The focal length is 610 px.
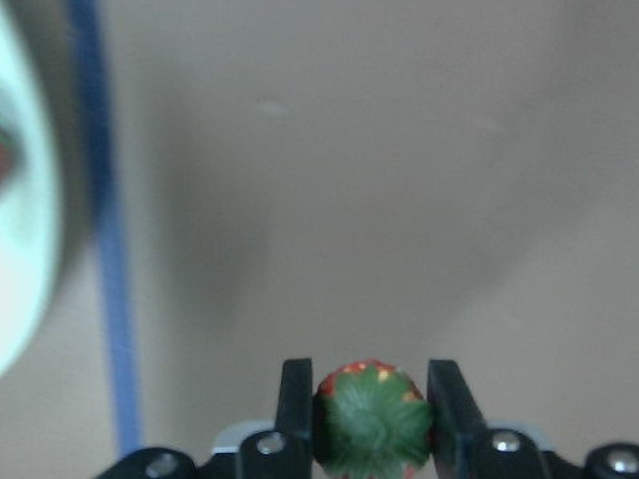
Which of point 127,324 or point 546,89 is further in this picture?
point 127,324

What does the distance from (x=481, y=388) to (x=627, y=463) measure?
10.8 cm

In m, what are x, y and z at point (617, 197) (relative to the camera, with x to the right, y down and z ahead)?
(0.086, -0.012, 0.176)

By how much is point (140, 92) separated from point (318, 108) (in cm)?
4.9

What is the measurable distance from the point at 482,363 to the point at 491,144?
7.5cm

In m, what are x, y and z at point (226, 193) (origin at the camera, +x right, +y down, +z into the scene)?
(-0.027, -0.014, 0.182)

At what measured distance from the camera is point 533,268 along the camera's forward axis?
0.613 feet

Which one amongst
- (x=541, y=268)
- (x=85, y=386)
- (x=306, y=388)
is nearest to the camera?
(x=306, y=388)

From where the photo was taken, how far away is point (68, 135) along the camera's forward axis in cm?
17.5

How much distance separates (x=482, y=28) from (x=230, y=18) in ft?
0.21

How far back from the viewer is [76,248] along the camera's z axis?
0.19 meters

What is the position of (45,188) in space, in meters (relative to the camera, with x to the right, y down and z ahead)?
(-0.081, -0.015, 0.181)

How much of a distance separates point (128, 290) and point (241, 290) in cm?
3.6

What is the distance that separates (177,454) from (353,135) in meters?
0.10

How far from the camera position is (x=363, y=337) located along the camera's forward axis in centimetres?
20.1

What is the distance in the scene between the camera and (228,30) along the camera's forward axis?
16.2cm

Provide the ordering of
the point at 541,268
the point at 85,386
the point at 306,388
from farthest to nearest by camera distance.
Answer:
the point at 85,386
the point at 541,268
the point at 306,388

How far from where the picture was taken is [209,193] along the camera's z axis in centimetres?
18.2

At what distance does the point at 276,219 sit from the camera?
185 mm

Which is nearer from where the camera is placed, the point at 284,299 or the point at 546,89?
the point at 546,89

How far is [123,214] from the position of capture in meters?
0.19

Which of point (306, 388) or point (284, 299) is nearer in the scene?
point (306, 388)

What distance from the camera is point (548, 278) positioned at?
0.19 metres
